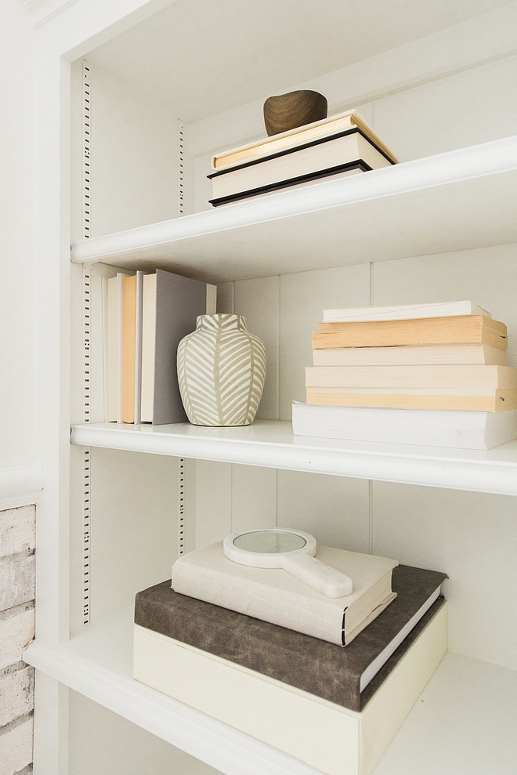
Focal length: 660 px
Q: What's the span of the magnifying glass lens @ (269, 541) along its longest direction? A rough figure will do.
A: ~0.08 m
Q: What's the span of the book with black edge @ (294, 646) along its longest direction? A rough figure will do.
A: ~0.27 m
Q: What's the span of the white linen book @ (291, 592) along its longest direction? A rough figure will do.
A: ~0.22 m
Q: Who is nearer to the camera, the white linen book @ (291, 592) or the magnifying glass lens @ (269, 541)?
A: the white linen book
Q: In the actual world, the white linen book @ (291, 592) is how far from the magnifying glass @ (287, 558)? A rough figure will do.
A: ~0.06 m
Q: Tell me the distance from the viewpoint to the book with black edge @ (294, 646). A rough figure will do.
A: ~0.62 m
